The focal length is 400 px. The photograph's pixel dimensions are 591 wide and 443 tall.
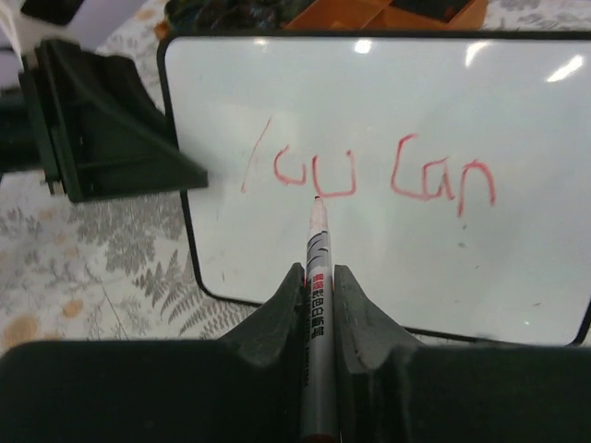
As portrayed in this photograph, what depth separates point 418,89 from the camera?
0.732 ft

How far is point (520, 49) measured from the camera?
19.7cm

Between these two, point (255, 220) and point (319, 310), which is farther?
point (255, 220)

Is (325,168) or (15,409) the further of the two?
(325,168)

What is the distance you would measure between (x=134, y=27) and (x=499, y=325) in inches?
26.37

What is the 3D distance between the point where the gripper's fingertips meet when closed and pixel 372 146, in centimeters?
12.6

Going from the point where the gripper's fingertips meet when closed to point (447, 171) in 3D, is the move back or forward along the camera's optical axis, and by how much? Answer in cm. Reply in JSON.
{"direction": "forward", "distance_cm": 8.9}

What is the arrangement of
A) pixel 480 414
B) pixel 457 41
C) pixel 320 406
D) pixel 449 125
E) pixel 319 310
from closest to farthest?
pixel 480 414 < pixel 320 406 < pixel 319 310 < pixel 457 41 < pixel 449 125

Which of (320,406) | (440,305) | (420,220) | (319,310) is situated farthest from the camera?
(440,305)

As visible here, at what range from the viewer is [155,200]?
45.7 centimetres

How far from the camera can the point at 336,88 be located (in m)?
0.240

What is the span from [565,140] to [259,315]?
20.3 cm

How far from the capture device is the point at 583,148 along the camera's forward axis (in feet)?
0.676

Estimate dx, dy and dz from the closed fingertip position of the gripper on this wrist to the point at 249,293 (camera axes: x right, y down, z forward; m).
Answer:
(-0.048, 0.041, 0.189)

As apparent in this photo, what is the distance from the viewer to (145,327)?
1.253 ft

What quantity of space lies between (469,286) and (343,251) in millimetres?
91

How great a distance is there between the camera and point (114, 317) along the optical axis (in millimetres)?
395

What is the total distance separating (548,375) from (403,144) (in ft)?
0.729

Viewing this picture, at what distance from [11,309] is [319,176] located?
36.4 centimetres

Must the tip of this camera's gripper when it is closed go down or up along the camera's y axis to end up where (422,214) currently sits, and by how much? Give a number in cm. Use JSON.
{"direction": "up", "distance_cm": 2.4}

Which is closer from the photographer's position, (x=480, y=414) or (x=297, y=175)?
(x=480, y=414)

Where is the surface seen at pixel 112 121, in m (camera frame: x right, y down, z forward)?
(-0.115, -0.063, 0.260)

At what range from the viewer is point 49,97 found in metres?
0.256

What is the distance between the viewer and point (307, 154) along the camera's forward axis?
265 mm

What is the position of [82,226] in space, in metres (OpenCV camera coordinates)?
(-0.237, 0.006, 0.461)

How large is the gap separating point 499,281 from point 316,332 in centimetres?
20.0

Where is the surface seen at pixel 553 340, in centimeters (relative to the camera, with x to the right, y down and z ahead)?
(17.8, 8.2, 26.0)
